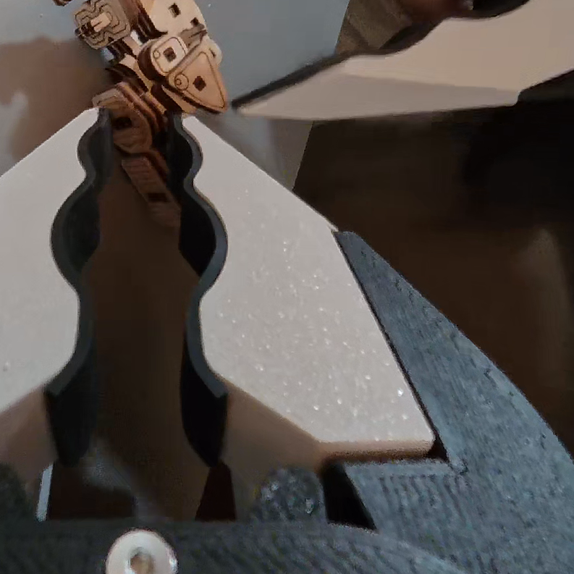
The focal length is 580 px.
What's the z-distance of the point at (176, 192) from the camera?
Estimated at 0.128 m.
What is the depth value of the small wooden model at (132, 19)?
The small wooden model at (132, 19) sits about 0.133 m away.
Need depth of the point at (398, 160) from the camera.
Roughly 0.248 m from the viewpoint.
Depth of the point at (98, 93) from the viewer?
Close to 0.150 m.
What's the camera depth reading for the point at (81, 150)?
About 0.105 m.
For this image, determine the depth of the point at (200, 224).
About 0.101 m from the camera.
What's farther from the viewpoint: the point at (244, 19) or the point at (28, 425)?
The point at (244, 19) is farther.
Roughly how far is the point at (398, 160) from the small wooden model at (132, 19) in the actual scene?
It's about 0.141 m.
